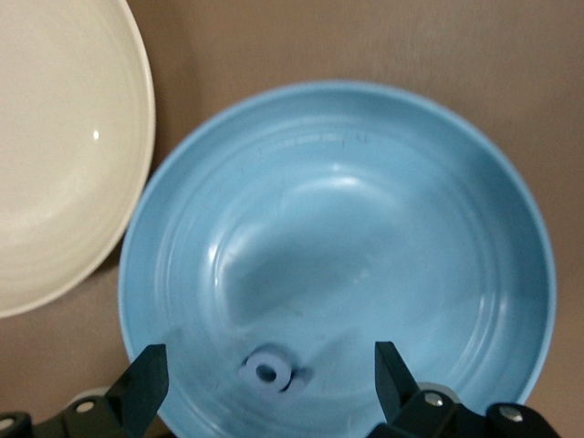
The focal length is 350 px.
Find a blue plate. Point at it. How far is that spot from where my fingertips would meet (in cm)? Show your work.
Where the fingertips would meet: pixel (270, 349), depth ≈ 16.4 cm
Blue plate: pixel (438, 228), depth ≈ 17.5 cm
Forward = object depth - fingertip depth = 17.5 - 16.4 = 1.1 cm
Right of the fingertips ≈ 8.3 cm
Down from the fingertips ≈ -5.6 cm
Distance = sqrt(forward^2 + right^2 + down^2) = sqrt(1.1^2 + 8.3^2 + (-5.6)^2) = 10.1 cm
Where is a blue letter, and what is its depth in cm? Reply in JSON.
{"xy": [270, 370], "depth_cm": 18.6}
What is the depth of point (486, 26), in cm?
16.8
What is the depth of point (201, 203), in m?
0.175
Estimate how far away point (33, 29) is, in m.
0.173
